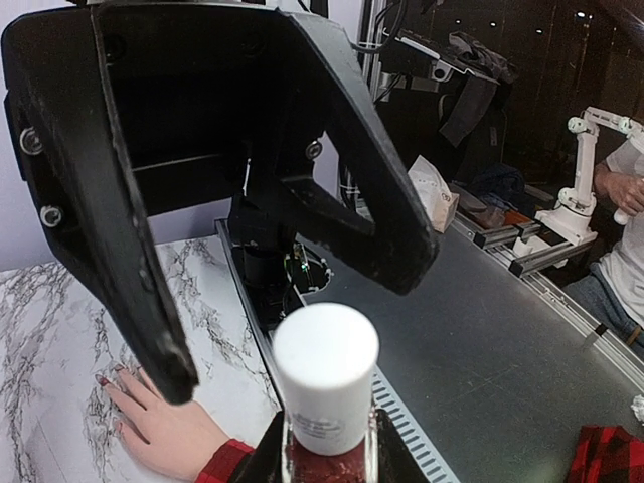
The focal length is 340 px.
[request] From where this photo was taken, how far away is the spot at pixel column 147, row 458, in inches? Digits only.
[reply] 9.6
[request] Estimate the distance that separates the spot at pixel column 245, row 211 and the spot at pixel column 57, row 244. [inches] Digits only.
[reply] 14.0
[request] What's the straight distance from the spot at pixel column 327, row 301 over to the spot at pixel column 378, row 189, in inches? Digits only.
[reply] 17.1
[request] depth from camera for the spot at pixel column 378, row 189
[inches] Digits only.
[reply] 2.8
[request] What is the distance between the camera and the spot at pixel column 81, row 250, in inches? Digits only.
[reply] 2.5
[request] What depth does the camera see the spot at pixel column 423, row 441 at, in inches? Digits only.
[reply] 12.4
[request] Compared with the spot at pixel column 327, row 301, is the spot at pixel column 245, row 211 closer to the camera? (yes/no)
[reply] yes
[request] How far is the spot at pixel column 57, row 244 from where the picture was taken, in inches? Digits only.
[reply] 2.6
